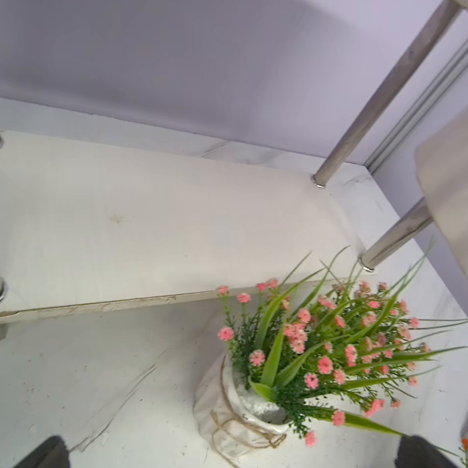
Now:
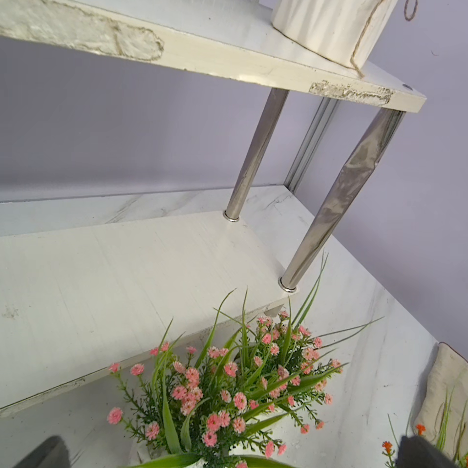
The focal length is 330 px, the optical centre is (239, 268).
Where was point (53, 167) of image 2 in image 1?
[155, 92]
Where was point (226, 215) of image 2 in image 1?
[315, 179]
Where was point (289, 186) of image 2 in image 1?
[369, 169]
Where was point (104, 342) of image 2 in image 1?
[196, 268]
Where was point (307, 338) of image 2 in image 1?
[402, 316]
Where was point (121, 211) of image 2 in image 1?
[209, 152]
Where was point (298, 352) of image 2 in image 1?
[393, 328]
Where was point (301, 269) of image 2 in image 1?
[387, 250]
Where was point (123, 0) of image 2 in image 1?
out of view
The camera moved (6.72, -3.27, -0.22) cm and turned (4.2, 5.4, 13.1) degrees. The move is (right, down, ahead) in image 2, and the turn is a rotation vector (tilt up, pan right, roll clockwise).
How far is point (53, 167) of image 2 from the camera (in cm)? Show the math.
Same point in image 1: (155, 92)
Lens distortion: small, but non-square pixels can throw off triangulation
Depth by eye ≈ 55.3 cm
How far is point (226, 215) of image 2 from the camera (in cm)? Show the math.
Same point in image 1: (315, 179)
Lens distortion: small, but non-square pixels can throw off triangulation
Depth by eye ≈ 58.1 cm
